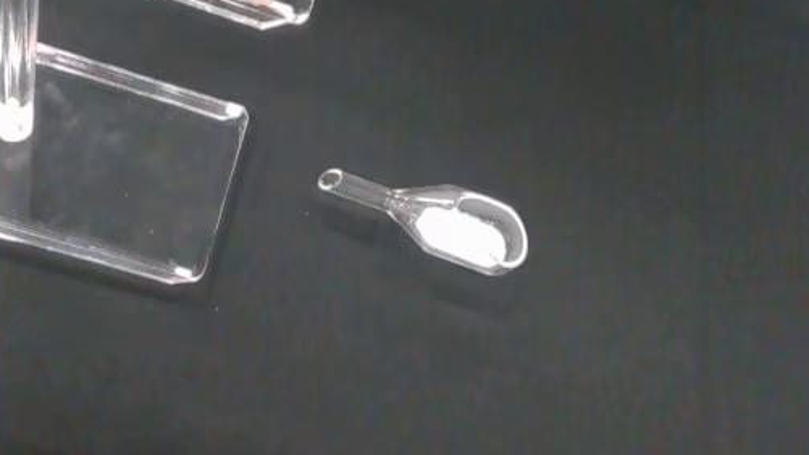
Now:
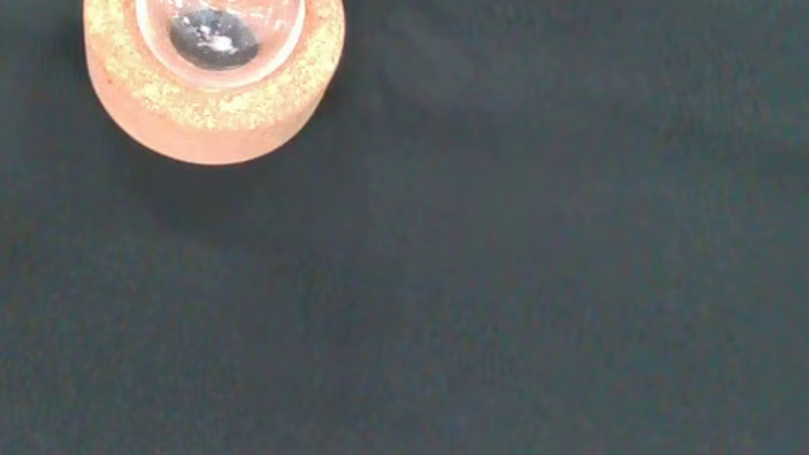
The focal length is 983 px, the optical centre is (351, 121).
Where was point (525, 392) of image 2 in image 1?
out of view
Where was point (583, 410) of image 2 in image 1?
out of view
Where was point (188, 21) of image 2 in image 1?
out of view
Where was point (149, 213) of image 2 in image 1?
out of view
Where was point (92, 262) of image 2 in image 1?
out of view
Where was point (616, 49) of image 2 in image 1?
out of view
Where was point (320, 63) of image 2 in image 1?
out of view
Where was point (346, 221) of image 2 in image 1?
out of view
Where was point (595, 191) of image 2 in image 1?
out of view
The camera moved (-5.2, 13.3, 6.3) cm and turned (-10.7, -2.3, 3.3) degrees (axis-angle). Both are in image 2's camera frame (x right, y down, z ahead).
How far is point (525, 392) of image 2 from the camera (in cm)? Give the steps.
In image 1: out of view, so can't triangulate
Depth by eye ~ 30.9 cm
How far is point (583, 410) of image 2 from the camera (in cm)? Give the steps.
In image 1: out of view, so can't triangulate
Depth by eye ~ 31.2 cm
